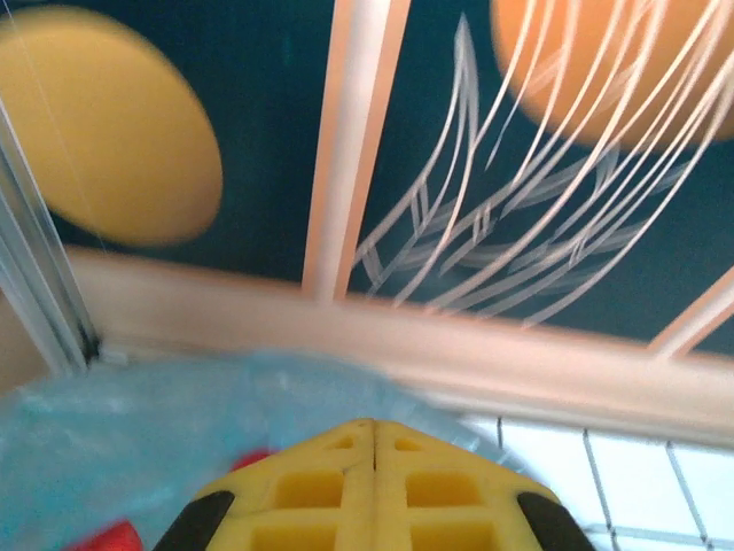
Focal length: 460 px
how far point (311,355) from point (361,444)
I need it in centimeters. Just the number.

43

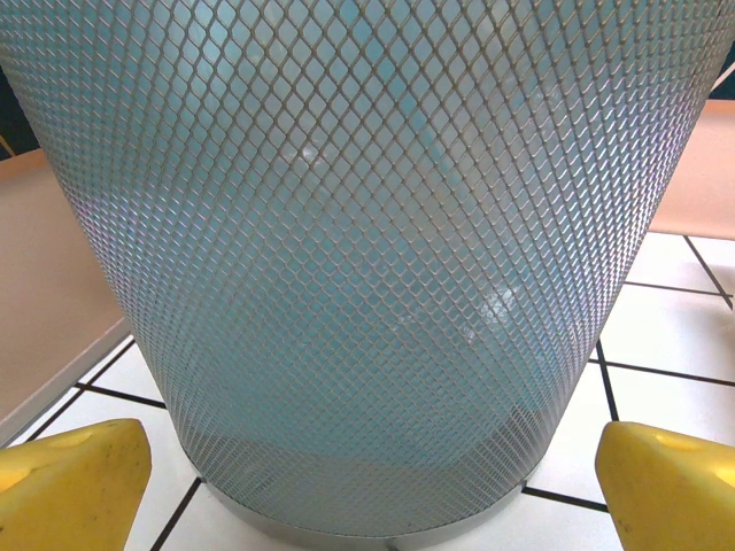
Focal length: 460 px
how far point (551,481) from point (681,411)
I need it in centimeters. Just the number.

9

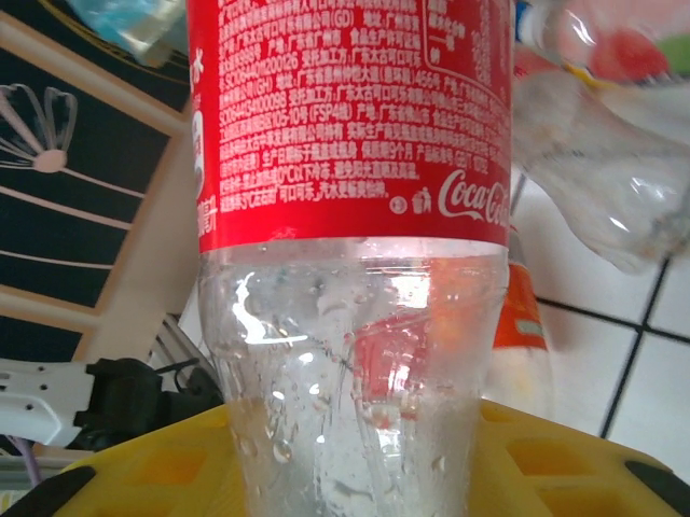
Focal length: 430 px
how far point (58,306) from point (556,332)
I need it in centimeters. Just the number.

70

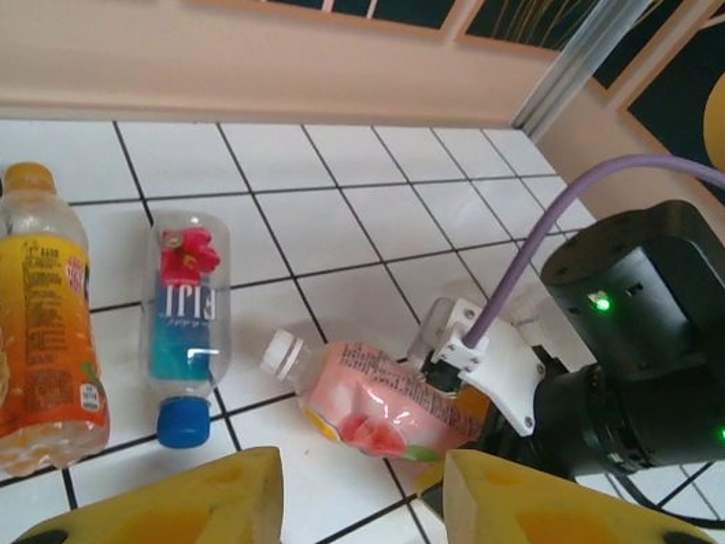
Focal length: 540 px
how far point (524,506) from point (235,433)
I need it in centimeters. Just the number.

32

